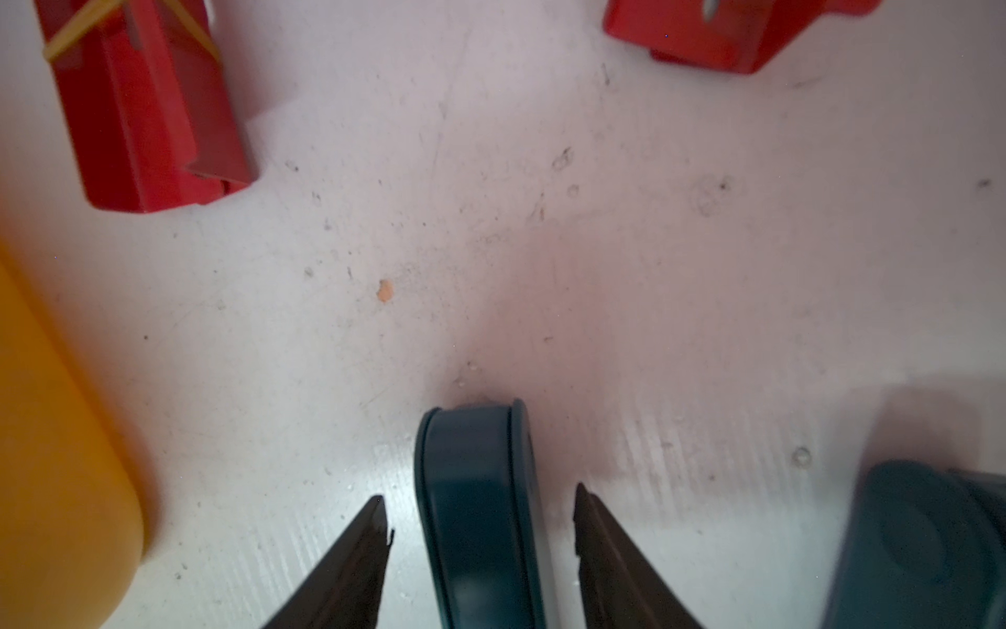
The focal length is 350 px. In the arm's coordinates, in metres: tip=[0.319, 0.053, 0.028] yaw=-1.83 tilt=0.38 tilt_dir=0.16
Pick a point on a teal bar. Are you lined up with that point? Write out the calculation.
Teal bar: pixel (474, 463)
Where the gripper would land: (493, 515)
Gap right in the picture ≈ -0.002 m
Gap up in the picture ≈ 0.020 m
Picture right, in the arm's axes = (cos(yaw), sin(yaw)) = (cos(-1.83), sin(-1.83)) = (-0.256, -0.967)
Picture up, in the arm's axes = (-sin(yaw), cos(yaw)) = (0.967, -0.256)
Move = gap right × picture right + gap up × picture up = -0.002 × (-0.256, -0.967) + 0.020 × (0.967, -0.256) = (0.020, -0.003) m
Goal = tip + move = (0.319, 0.053) + (0.020, -0.003) = (0.339, 0.050) m
Length of the move = √(0.020² + (-0.003)²) = 0.02022 m
Lined up (within 0.02 m)? 0.02022 ≥ 0.02, so no
